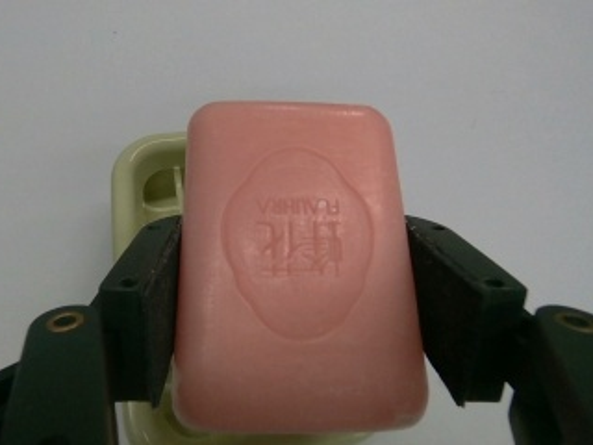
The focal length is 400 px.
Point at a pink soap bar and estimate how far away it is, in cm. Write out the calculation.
Position in the image: (299, 349)
Edge pixels: (180, 267), (410, 267)
Apparent size = 410 - 180 = 230 px
Physical size ≈ 4.8 cm
Distance = focal length × physical size / apparent size = 400 × 4.8 / 230 = 8.3 cm
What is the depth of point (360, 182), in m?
0.088
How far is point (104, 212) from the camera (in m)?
0.178
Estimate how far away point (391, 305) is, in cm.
8.1
